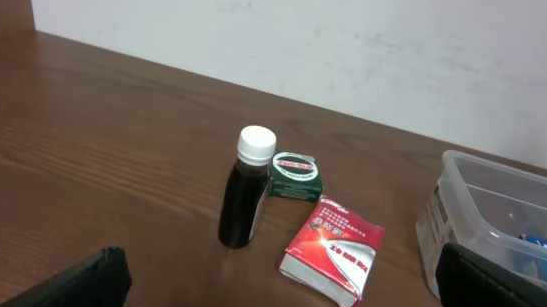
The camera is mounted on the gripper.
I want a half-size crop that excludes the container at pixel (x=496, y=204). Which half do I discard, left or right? right
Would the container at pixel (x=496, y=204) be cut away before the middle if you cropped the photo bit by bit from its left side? no
